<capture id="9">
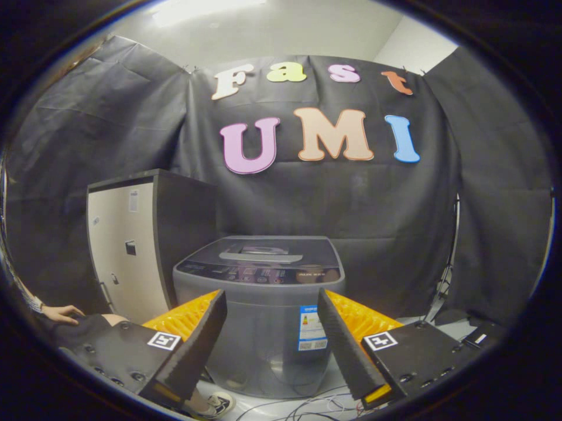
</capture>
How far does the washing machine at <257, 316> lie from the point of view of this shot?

Approx. 29.9 centimeters

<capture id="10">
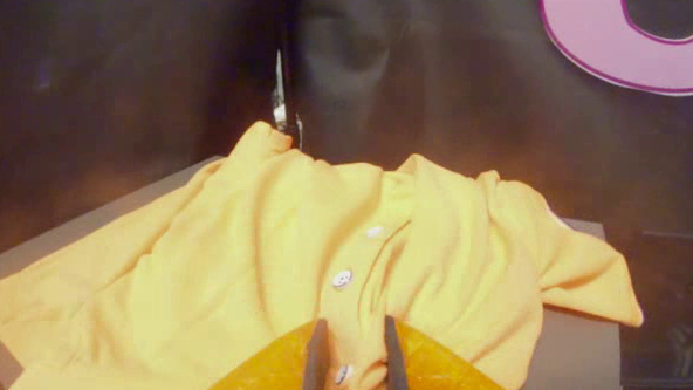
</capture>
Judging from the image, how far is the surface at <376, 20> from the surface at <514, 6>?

Approx. 17.2 centimeters

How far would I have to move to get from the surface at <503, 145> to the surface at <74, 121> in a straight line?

Approx. 50.1 centimeters

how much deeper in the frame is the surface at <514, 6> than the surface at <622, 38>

Approx. 5.6 centimeters

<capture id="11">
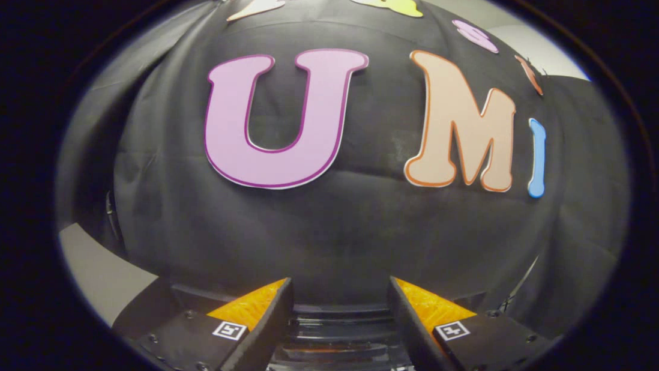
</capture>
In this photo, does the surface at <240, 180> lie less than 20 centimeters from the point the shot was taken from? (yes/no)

No

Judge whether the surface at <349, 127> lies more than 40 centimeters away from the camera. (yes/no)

No

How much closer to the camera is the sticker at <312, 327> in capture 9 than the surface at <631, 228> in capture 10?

10.9 centimeters

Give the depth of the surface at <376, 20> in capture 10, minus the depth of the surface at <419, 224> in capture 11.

10.7 centimeters

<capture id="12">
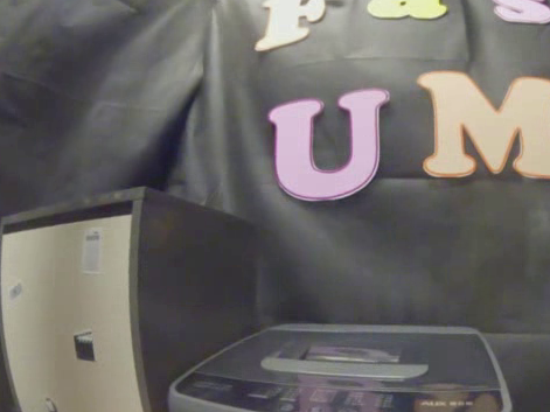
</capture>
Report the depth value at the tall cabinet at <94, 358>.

Approx. 40.5 centimeters

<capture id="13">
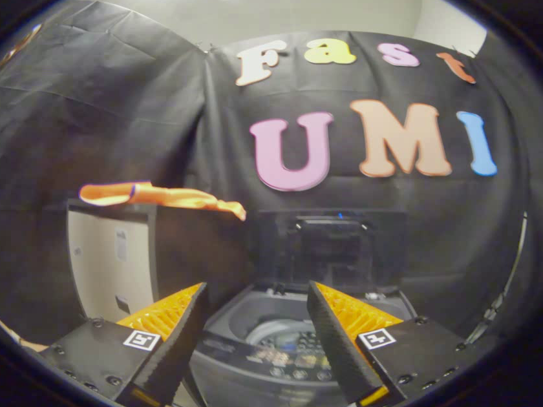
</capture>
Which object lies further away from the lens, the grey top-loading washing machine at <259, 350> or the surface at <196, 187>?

The surface at <196, 187>

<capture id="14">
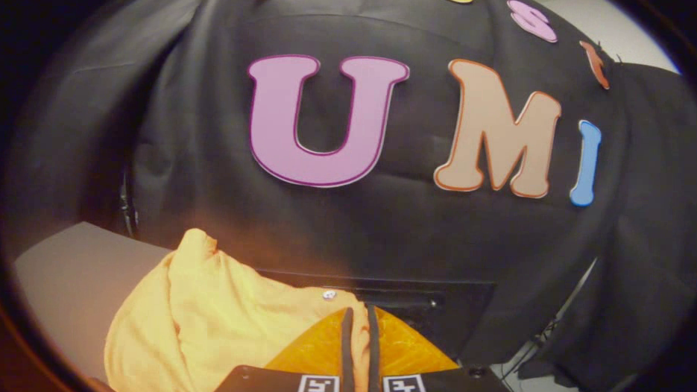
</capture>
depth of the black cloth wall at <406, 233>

Approx. 47.3 centimeters

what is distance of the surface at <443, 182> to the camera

Approx. 42.2 centimeters

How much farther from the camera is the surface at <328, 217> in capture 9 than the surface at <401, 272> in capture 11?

42.2 centimeters

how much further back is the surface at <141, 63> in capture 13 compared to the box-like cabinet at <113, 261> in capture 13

Approx. 31.7 centimeters

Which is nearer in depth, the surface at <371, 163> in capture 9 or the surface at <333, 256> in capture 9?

The surface at <333, 256> in capture 9

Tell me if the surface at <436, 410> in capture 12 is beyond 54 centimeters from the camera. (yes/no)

No

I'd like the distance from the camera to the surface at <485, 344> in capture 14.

Approx. 55.4 centimeters

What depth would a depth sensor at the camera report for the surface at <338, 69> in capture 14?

Approx. 39.9 centimeters

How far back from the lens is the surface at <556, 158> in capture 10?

Approx. 43.1 centimeters

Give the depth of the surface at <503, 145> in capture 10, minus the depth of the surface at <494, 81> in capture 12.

-26.1 centimeters

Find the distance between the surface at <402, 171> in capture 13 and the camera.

Approx. 55.3 centimeters

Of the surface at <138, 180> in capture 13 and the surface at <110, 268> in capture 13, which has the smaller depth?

The surface at <110, 268> in capture 13

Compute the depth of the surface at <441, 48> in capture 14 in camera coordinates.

Approx. 37.0 centimeters

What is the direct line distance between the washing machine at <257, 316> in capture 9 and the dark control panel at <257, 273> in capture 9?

Approx. 9.6 centimeters

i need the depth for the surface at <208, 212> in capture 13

Approx. 34.4 centimeters

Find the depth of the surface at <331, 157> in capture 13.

Approx. 63.3 centimeters

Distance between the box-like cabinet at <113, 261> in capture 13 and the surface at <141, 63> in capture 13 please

Approx. 91.5 centimeters

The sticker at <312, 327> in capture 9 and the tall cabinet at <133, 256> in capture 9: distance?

Approx. 44.2 centimeters

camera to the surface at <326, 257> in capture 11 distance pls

Approx. 34.4 centimeters

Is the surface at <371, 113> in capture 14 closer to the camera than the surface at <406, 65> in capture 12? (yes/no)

Yes

